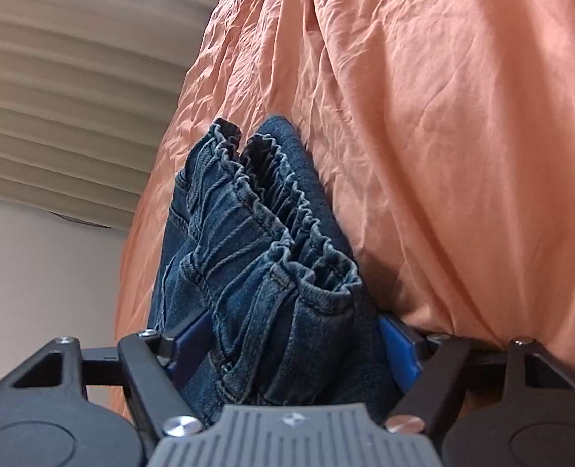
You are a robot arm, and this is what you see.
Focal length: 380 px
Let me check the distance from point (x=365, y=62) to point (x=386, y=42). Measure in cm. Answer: ~1.4 centimeters
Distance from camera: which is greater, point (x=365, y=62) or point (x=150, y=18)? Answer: point (x=150, y=18)
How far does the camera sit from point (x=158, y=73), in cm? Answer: ~126.8 centimeters
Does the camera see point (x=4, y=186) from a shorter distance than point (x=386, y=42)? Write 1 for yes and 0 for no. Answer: 0
